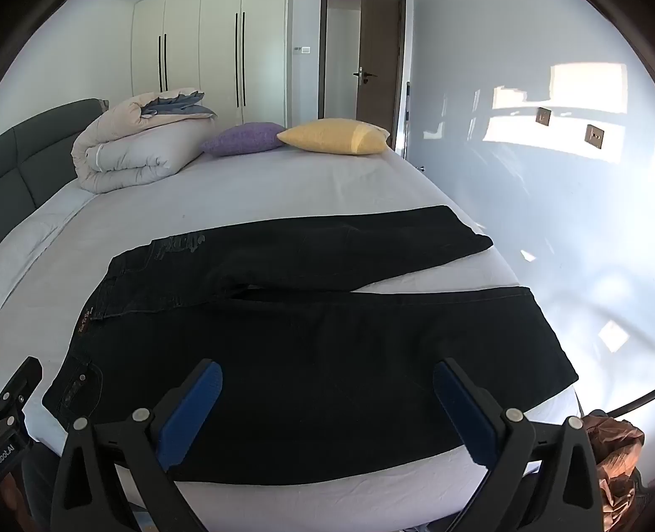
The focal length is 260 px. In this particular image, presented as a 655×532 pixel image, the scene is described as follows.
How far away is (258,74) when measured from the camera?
1.96 meters

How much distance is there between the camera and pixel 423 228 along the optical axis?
49.9 centimetres

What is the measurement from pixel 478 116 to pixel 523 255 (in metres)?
1.09

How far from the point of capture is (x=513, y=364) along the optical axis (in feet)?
0.85

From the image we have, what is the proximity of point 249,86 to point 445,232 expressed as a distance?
2.51 meters

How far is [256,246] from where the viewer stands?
42.3 cm

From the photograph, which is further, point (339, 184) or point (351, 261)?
point (339, 184)

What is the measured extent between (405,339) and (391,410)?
0.10 metres

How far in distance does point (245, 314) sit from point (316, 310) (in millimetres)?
94

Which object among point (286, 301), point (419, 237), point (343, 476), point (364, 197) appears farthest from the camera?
point (364, 197)

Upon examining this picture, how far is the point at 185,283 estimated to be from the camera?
374mm

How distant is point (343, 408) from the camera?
0.24 meters

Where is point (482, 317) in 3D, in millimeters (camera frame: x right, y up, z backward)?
(230, -72, -325)

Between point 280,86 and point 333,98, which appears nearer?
point 280,86

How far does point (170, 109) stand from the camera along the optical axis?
2.950ft

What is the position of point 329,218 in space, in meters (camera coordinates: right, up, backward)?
(0.004, 0.099, -0.536)

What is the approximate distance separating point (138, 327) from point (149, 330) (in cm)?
2.4

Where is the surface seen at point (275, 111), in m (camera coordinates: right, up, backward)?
(-0.520, 1.582, -2.249)

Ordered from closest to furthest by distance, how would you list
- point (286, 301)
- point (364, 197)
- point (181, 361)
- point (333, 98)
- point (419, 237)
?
1. point (181, 361)
2. point (286, 301)
3. point (419, 237)
4. point (364, 197)
5. point (333, 98)

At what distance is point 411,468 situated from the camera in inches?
7.22

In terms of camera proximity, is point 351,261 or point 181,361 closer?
point 181,361

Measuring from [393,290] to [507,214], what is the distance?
139.5 centimetres

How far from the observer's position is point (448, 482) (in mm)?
165
